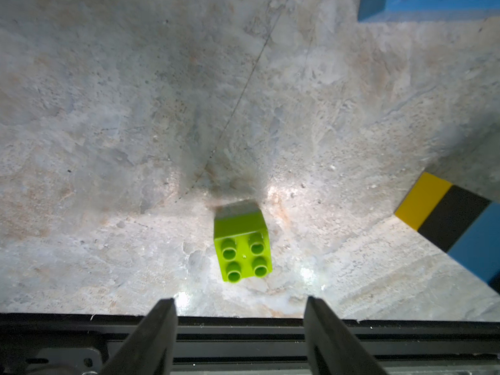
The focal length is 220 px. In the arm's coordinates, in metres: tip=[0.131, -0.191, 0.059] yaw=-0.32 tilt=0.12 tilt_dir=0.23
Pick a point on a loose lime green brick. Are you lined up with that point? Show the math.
Loose lime green brick: pixel (243, 247)
Going straight down, the gripper lands at: (234, 258)
Error right in the image ≈ 0.006 m
Error up in the image ≈ 0.004 m
Image right, in the arm's axes = (cos(yaw), sin(yaw)) = (cos(-0.32), sin(-0.32)) = (0.949, -0.315)
Image up, in the arm's axes = (-sin(yaw), cos(yaw)) = (0.315, 0.949)
Move = error right · image right + error up · image up = 0.006 · (0.949, -0.315) + 0.004 · (0.315, 0.949) = (0.007, 0.002) m
Target = tip + move = (0.131, -0.191) + (0.007, 0.002) = (0.138, -0.189) m
Length of the move = √(0.007² + 0.002²) = 0.007 m
Lined up (within 0.02 m)? 0.007 < 0.02, so yes
